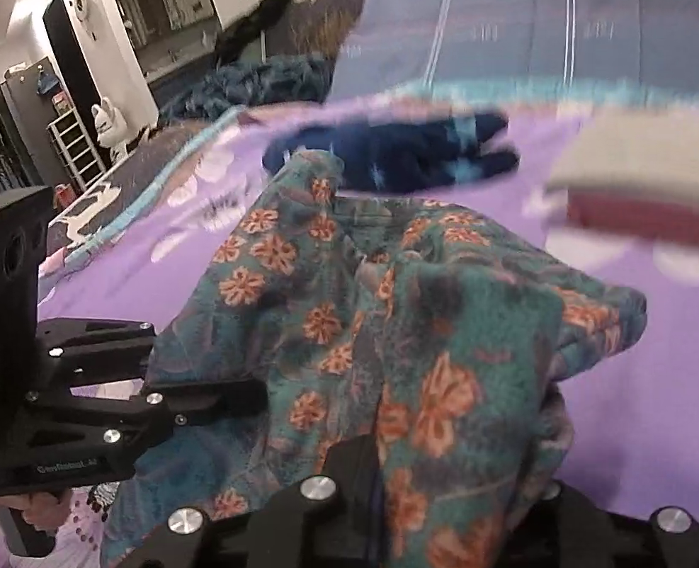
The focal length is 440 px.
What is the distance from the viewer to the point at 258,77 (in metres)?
1.198

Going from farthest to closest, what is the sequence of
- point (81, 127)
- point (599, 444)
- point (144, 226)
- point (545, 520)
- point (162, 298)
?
point (81, 127) > point (144, 226) > point (162, 298) > point (599, 444) > point (545, 520)

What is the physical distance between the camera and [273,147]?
2.241 feet

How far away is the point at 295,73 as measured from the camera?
1.177 meters

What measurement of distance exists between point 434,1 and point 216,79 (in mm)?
720

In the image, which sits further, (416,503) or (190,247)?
(190,247)

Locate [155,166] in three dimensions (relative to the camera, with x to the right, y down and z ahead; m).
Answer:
(-0.475, -0.279, 0.949)

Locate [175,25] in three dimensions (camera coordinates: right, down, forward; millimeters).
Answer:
(-1821, -2493, 3505)

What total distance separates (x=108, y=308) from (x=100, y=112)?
325.4 cm

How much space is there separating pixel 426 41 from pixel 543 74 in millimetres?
292

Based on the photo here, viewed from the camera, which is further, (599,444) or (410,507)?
(599,444)

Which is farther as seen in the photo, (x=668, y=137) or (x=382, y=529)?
(x=668, y=137)

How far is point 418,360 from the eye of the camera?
0.083m

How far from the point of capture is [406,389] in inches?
3.29

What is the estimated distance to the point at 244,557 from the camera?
0.216 ft

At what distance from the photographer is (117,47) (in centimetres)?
257.1

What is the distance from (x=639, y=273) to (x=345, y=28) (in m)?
1.211

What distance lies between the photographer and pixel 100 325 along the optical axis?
0.180 m

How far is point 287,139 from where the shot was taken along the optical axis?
65.2 cm

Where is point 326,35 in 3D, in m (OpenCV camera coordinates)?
(-0.103, -0.773, 1.206)

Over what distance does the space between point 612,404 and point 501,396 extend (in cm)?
14.6

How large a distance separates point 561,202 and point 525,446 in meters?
0.307

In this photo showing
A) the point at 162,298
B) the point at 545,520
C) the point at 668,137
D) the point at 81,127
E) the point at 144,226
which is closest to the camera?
the point at 545,520
